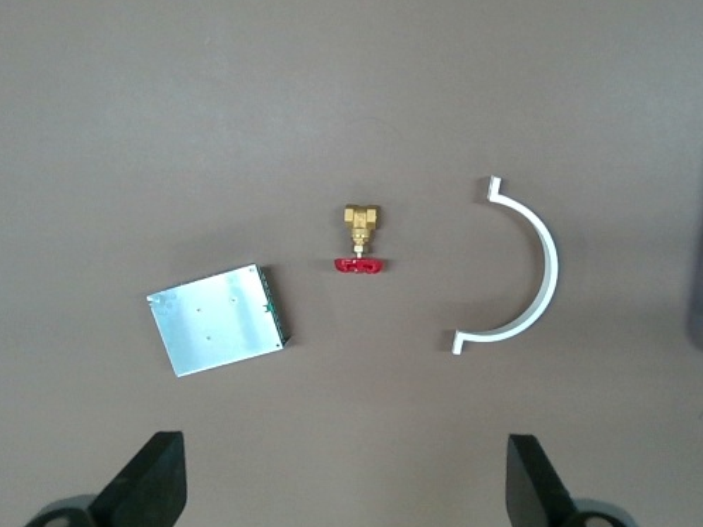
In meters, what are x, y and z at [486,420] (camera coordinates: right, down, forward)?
(0.159, 0.184, 0.637)

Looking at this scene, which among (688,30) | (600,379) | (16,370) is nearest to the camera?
(688,30)

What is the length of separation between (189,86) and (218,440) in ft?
1.363

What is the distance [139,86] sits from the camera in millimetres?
613

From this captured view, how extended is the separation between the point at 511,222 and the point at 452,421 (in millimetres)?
243

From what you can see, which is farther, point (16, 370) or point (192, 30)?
point (16, 370)

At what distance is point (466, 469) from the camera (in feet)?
2.132

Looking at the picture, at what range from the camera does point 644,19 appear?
54.4cm

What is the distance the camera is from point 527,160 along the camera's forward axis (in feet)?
1.906

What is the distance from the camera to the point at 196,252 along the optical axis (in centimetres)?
63.8

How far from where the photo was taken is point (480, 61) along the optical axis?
56.9cm

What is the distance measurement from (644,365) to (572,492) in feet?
0.578

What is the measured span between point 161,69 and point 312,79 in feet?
0.550

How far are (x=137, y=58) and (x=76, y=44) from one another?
70 millimetres

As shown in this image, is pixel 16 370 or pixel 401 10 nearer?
pixel 401 10

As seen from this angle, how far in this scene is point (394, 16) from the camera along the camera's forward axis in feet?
1.873

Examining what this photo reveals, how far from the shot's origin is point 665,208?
0.573 metres

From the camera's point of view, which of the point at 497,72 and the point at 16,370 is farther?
the point at 16,370

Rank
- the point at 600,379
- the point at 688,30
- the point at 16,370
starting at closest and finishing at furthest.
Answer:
the point at 688,30 < the point at 600,379 < the point at 16,370

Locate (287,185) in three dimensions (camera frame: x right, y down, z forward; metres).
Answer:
(-0.071, -0.087, 0.614)

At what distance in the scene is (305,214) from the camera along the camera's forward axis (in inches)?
24.31

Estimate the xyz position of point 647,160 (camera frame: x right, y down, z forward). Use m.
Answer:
(0.317, -0.111, 0.567)

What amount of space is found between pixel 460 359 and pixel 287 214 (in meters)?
0.259
